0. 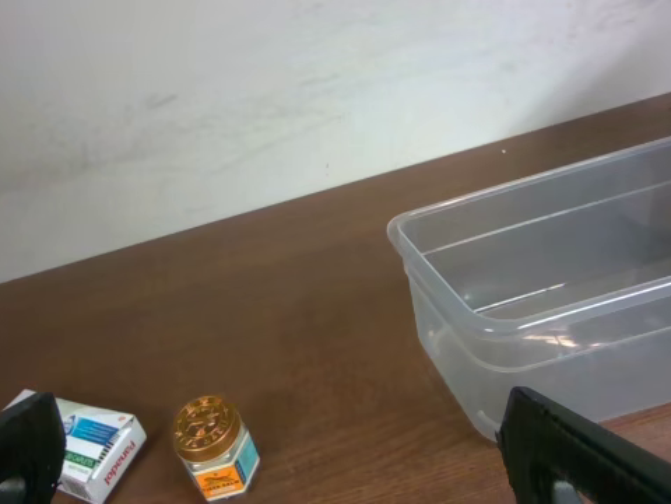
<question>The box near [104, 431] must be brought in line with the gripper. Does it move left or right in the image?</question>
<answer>right</answer>
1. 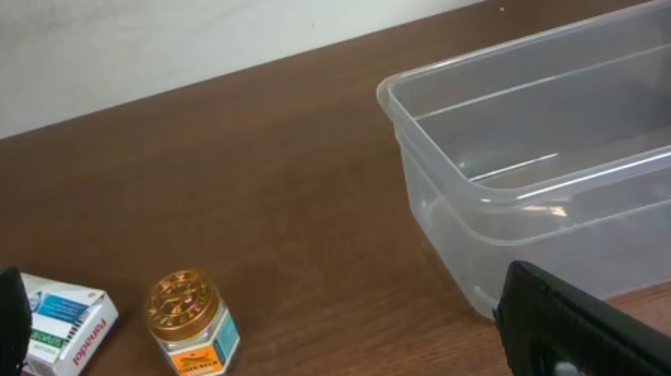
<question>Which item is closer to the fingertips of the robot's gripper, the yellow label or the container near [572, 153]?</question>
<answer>yellow label</answer>
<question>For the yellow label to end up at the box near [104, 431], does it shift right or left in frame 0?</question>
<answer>left</answer>
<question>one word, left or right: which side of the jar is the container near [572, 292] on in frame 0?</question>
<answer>right</answer>
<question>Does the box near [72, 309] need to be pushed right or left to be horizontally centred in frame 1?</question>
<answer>right</answer>
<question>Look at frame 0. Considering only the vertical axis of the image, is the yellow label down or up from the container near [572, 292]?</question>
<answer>down</answer>
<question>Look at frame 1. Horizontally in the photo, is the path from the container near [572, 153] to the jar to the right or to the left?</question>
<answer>left</answer>
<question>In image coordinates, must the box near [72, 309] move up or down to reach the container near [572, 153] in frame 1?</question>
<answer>up</answer>
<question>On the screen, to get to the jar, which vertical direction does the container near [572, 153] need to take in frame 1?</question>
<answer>down</answer>
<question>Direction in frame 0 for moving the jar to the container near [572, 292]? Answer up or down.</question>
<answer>up</answer>
